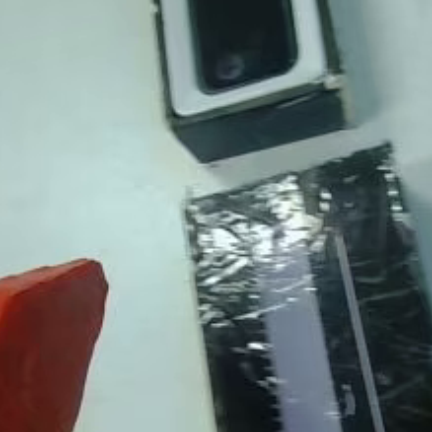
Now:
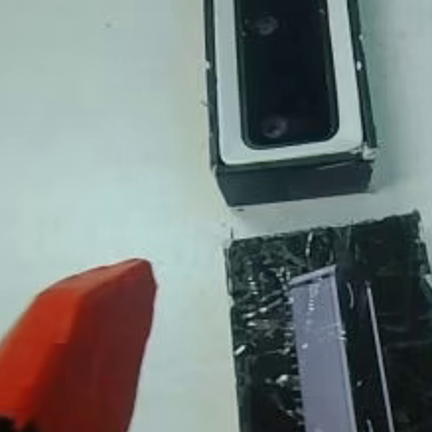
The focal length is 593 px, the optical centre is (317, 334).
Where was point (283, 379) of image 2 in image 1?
[252, 347]
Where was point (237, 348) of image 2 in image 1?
[202, 316]
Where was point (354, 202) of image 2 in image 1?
[327, 141]
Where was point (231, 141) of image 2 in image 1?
[185, 89]
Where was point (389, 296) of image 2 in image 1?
[362, 243]
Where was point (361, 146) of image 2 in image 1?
[324, 75]
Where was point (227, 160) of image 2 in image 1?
[182, 111]
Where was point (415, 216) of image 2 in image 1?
[386, 147]
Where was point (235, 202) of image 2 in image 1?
[205, 158]
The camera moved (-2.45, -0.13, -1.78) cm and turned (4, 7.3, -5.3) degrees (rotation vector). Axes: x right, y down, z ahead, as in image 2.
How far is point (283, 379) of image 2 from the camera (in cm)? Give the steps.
Match in image 1: (252, 347)
Lens distortion: small
Without the rotation = (252, 347) rotated by (-4, -7.3, 5.3) degrees = (171, 380)
Disparity in x = 171 - 283 = -112 px
Pixels from centre = 171 - 317 = -146 px
Depth = (focal length * move right - pixels from centre * move ahead) / disparity = (593 * (-2.45) - (-146) * (-1.78)) / (-112) = (-1452.85 - 259.88) / (-112) = -1712.73 / (-112) = 15.3 cm
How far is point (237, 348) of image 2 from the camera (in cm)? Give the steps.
Match in image 1: (202, 316)
Lens distortion: small
Without the rotation = (202, 316) rotated by (-4, -7.3, 5.3) degrees = (122, 343)
Disparity in x = 122 - 237 = -115 px
Pixels from centre = 122 - 317 = -195 px
Depth = (focal length * move right - pixels from centre * move ahead) / disparity = (593 * (-2.45) - (-195) * (-1.78)) / (-115) = (-1452.85 - 347.1) / (-115) = -1799.95 / (-115) = 15.7 cm
